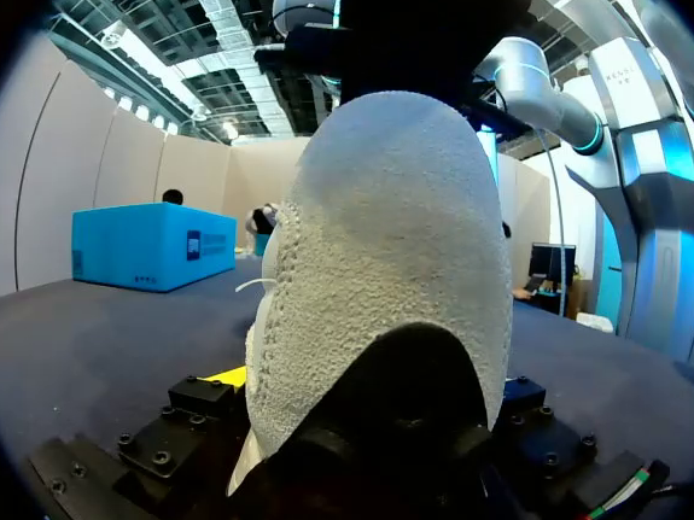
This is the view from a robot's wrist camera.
[request] Hey, which is nearer the camera, pixel (473,240) or pixel (197,127)?
[reply] Pixel (473,240) is the nearer one.
[request] When you look at this picture and think about how far things are from the camera, which would you say is nearer, pixel (239,173) or pixel (198,416)?
[reply] Looks like pixel (198,416).
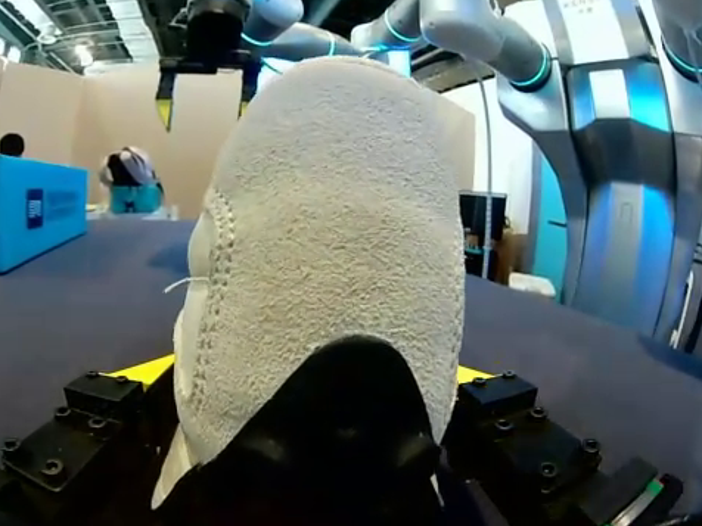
[request] Hey, which is nearer the camera, pixel (537,155) or pixel (140,176)?
[reply] Pixel (140,176) is the nearer one.
[request] When you look at this picture and think about how far things are from the camera, which would you say is nearer, pixel (494,354) or pixel (52,125)?
[reply] Looks like pixel (494,354).
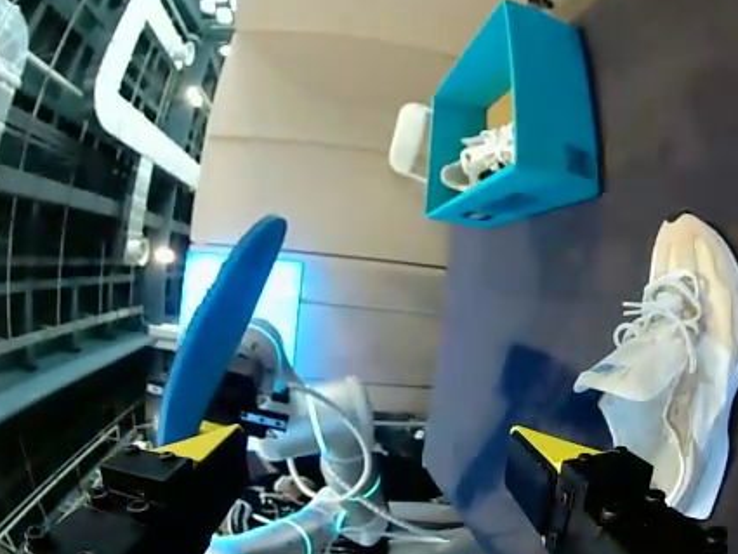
[request] Hey, which is nearer the camera, pixel (462,226) or pixel (478,132)?
[reply] Pixel (478,132) is the nearer one.
[request] When you look at this picture and think about how far things are from the camera, which would you say is nearer, pixel (174,257) or pixel (233,63)?
[reply] Looks like pixel (233,63).
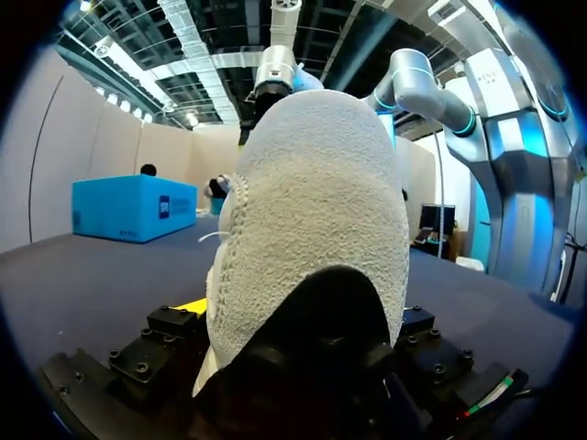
[request] Hey, which is nearer the camera, pixel (132,191) or pixel (181,197)?
[reply] Pixel (132,191) is the nearer one.
[request] When you look at this picture and think about how far things are from the camera, which would you say is nearer, pixel (230,88) or pixel (321,110)?
[reply] Looks like pixel (321,110).
